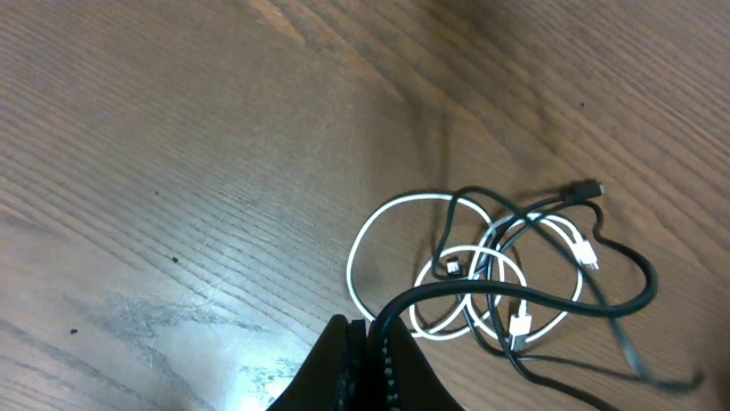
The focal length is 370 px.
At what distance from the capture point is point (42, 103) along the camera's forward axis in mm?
226

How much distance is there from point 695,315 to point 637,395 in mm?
77

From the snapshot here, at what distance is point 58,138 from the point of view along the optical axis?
8.98 inches

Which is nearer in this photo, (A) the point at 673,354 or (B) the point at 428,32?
(B) the point at 428,32

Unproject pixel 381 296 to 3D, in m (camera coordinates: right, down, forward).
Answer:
(0.010, 0.063, 0.258)

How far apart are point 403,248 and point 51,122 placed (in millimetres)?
236

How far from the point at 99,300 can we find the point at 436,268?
22.4 centimetres

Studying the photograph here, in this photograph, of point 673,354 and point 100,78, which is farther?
point 673,354

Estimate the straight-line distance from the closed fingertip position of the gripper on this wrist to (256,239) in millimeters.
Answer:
168

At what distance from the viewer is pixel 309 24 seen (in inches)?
9.41

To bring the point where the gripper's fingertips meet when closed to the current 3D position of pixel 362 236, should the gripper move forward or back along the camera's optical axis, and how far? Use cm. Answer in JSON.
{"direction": "forward", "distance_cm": 15.8}

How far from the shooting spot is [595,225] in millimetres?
271

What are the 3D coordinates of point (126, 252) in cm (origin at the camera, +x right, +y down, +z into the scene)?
(-15.6, 3.0, 23.7)

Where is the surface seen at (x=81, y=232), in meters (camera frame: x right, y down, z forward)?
(-0.182, 0.017, 0.234)

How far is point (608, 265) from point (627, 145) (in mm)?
90

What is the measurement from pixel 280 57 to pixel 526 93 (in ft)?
0.556

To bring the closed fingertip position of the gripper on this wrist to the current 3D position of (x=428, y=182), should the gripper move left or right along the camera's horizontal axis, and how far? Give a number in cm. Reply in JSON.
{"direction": "right", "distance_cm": 4.3}

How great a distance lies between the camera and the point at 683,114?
27.2 cm

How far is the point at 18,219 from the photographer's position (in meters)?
0.229

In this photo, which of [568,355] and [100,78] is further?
[568,355]

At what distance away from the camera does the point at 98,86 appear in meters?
0.228

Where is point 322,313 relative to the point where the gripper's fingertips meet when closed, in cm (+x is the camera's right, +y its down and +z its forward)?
(-3.0, 4.0, 15.9)

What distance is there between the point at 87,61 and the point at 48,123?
46 mm

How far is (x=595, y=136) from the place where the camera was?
26.6cm

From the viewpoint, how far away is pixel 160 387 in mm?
246
